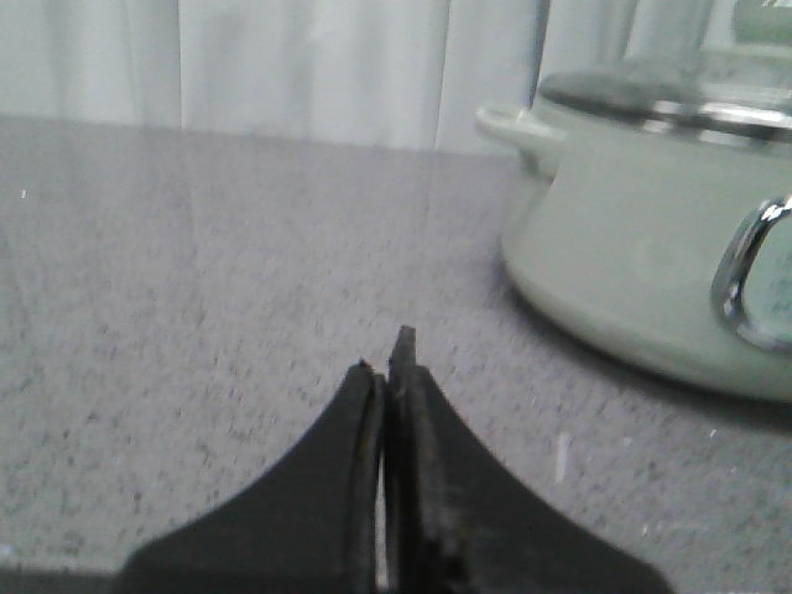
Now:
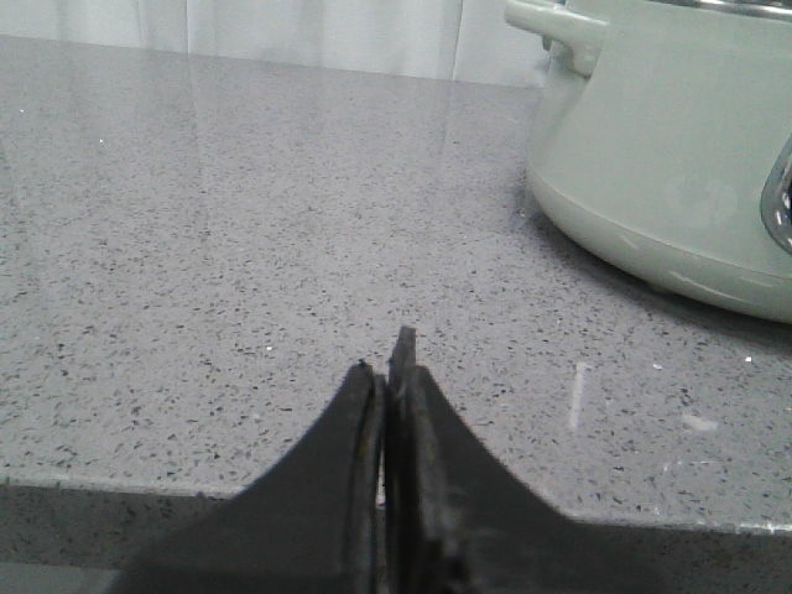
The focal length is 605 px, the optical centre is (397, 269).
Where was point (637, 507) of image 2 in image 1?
hidden
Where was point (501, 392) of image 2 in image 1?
hidden
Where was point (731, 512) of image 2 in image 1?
[694, 586]
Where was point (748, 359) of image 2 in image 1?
[711, 434]
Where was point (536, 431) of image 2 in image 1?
hidden
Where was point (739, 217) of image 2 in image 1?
[693, 301]
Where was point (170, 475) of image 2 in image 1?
hidden
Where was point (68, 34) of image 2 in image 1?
[67, 113]
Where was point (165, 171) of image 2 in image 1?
[162, 253]
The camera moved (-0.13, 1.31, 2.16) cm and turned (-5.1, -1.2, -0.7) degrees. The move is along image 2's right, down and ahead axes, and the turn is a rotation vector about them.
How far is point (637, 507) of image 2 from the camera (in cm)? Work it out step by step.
In image 1: hidden, so can't triangulate
Estimated depth ≈ 18.8 cm
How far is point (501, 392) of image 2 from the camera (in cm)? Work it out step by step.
In image 1: hidden, so can't triangulate
Estimated depth ≈ 23.0 cm
